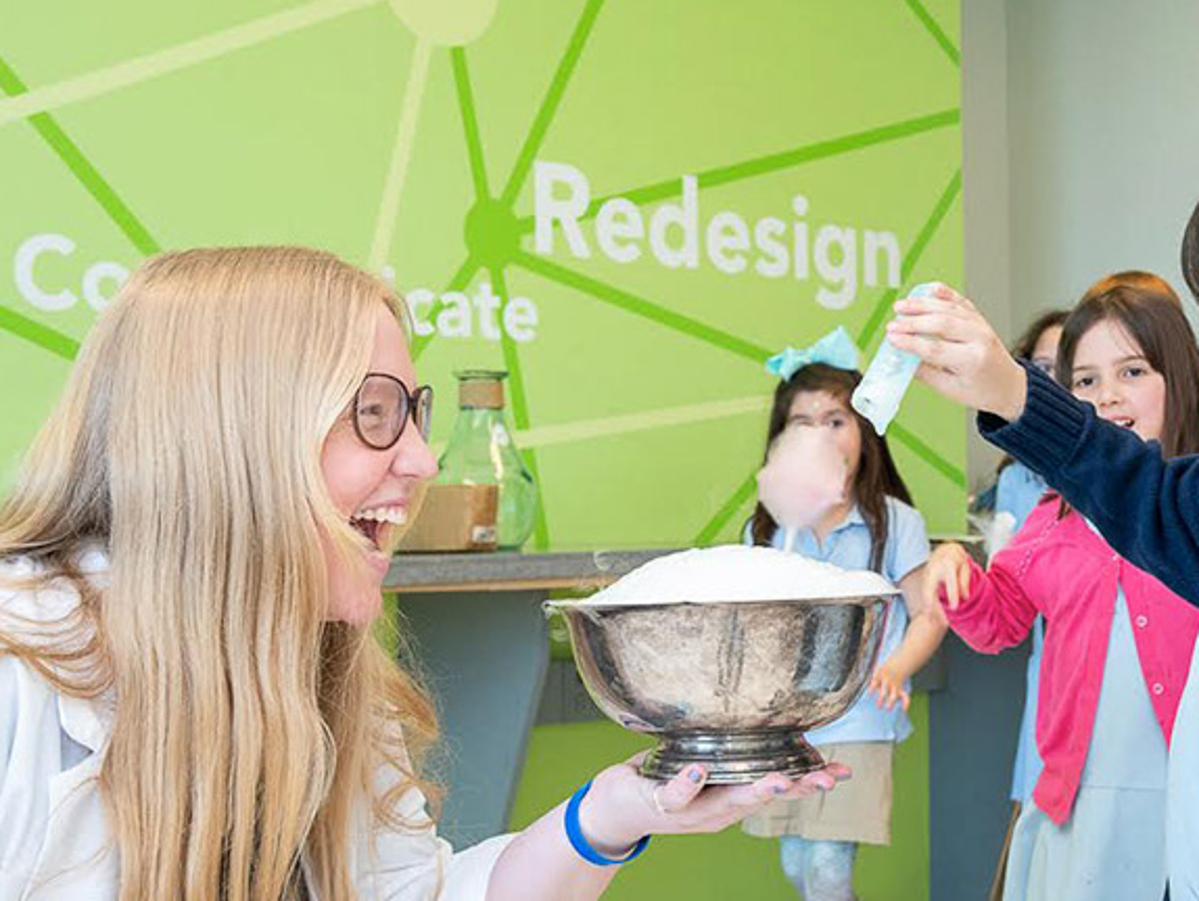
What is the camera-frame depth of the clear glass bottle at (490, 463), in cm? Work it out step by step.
Edges: (459, 373), (504, 549)
True size across the line of sight ~ 30.0 cm
Apparent size = sqrt((504 - 459)**2 + (549 - 373)**2) = 182 px
Focal length ~ 1650 px
Distance from the camera = focal length * true size / apparent size = 1650 * 30.0 / 182 = 272.0 cm
